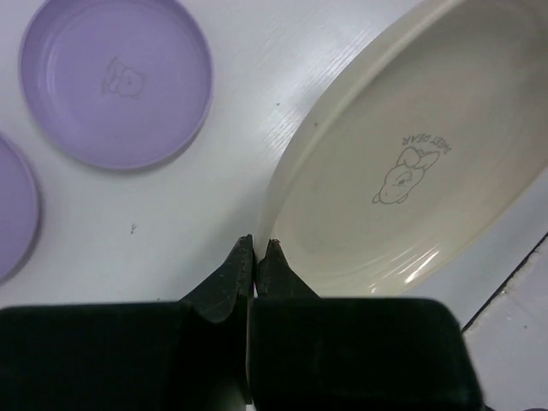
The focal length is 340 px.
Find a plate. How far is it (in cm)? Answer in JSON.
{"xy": [116, 72], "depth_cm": 37.4}
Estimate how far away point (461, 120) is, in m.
0.165
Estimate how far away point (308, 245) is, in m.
0.175
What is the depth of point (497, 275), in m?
0.427
